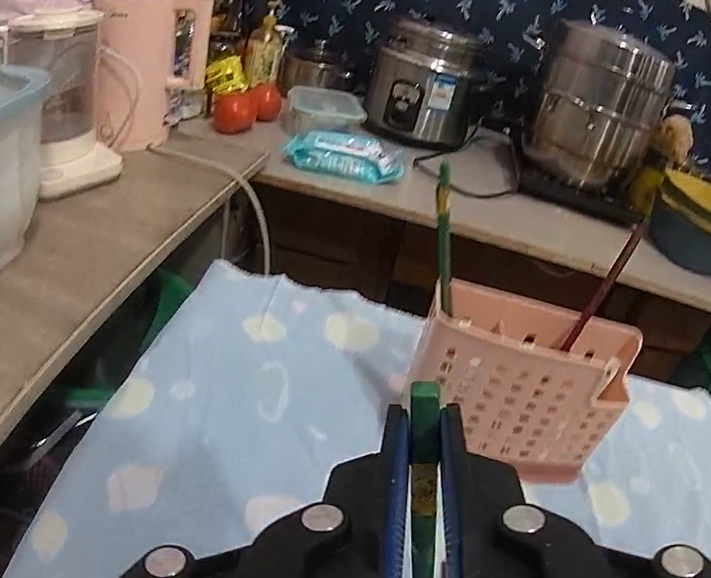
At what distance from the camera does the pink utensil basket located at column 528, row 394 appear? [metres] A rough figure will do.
About 0.37 metres

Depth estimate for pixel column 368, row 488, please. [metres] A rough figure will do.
About 0.09 metres

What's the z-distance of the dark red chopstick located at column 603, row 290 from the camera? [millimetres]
About 393 millimetres

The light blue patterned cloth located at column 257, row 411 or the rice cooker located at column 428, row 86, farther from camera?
The rice cooker

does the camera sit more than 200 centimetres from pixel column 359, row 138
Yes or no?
No

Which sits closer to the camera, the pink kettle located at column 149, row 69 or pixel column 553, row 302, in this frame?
The pink kettle located at column 149, row 69

